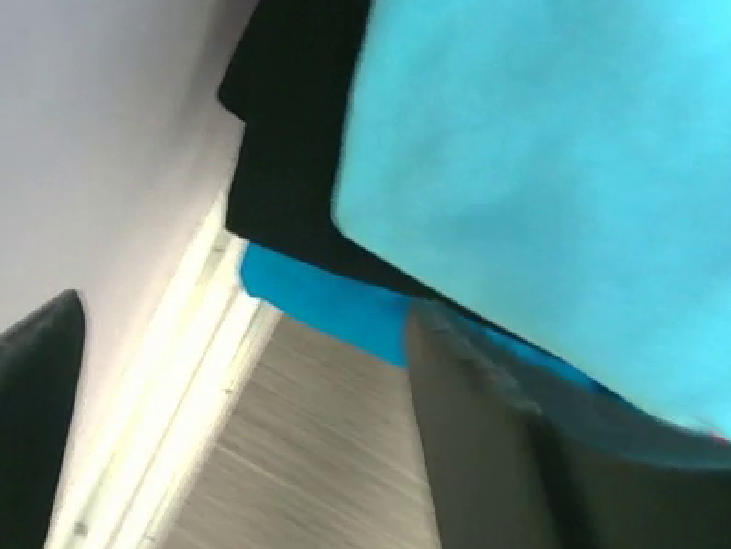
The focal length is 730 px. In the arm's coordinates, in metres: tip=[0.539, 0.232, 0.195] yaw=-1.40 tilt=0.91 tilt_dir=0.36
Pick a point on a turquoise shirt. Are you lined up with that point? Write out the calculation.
Turquoise shirt: pixel (634, 89)
Going straight down, the gripper lands at: (328, 274)
Error right in the image: about 0.080 m
Error up in the image: about 0.047 m
Image right, in the arm's axes = (cos(yaw), sin(yaw)) = (cos(-1.40), sin(-1.40)) = (0.170, -0.985)
Image up, in the arm's axes = (-sin(yaw), cos(yaw)) = (0.985, 0.170)
Move = error right * image right + error up * image up = 0.080 * (0.170, -0.985) + 0.047 * (0.985, 0.170) = (0.060, -0.071) m
New position = tip + move = (0.539, 0.232) + (0.060, -0.071) = (0.599, 0.161) m
Length of the move = sqrt(0.060^2 + (-0.071)^2) = 0.093 m
Lined up (within 0.02 m)? 0.093 >= 0.02, so no
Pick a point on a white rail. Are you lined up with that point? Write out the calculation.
White rail: pixel (164, 404)
Going straight down, the gripper lands at: (328, 274)
Error right in the image: about -0.097 m
Error up in the image: about -0.075 m
Image right, in the arm's axes = (cos(yaw), sin(yaw)) = (cos(-1.40), sin(-1.40)) = (0.170, -0.985)
Image up, in the arm's axes = (-sin(yaw), cos(yaw)) = (0.985, 0.170)
Move = error right * image right + error up * image up = -0.097 * (0.170, -0.985) + (-0.075) * (0.985, 0.170) = (-0.090, 0.083) m
New position = tip + move = (0.539, 0.232) + (-0.090, 0.083) = (0.449, 0.315) m
Length of the move = sqrt((-0.090)^2 + 0.083^2) = 0.122 m
Lined up (within 0.02 m)? 0.122 >= 0.02, so no
